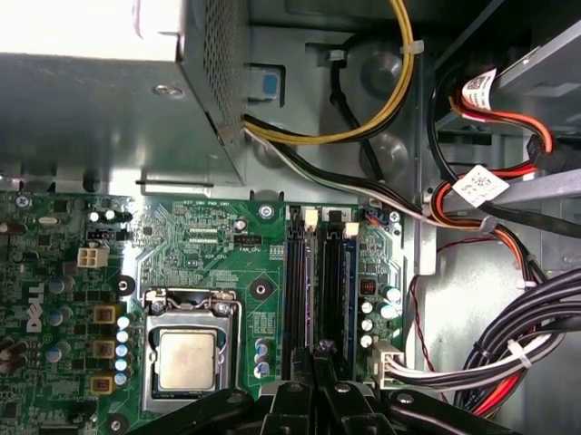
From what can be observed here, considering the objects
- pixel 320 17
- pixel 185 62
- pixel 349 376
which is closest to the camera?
pixel 185 62

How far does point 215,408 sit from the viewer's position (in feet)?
0.308

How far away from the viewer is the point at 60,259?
19.5cm

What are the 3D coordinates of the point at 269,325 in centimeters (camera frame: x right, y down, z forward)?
(-1.1, 5.7, 19.9)

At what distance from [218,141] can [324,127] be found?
11.7 centimetres

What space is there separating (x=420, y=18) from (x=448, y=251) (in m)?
0.137

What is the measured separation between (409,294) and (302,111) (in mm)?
127

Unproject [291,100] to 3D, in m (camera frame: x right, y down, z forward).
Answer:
(0.002, -0.074, 0.217)

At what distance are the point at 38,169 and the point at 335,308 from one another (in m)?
0.166

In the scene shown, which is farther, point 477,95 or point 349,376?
point 349,376

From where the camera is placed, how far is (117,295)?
0.640ft

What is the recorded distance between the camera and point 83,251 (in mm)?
185

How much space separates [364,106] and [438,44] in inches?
2.29

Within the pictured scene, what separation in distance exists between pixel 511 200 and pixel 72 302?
21.6 cm

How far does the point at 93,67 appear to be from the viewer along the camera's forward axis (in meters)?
0.064

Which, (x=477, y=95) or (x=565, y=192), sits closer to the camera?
(x=565, y=192)

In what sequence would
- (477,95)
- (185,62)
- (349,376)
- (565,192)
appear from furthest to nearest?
(349,376), (477,95), (565,192), (185,62)

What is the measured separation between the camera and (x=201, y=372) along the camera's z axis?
0.191 m

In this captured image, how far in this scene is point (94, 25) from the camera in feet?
0.198

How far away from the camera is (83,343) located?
0.633 ft

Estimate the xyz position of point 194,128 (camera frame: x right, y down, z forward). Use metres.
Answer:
(-0.026, -0.026, 0.099)

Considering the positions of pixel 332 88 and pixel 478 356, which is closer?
pixel 478 356

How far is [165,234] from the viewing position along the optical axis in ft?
0.651
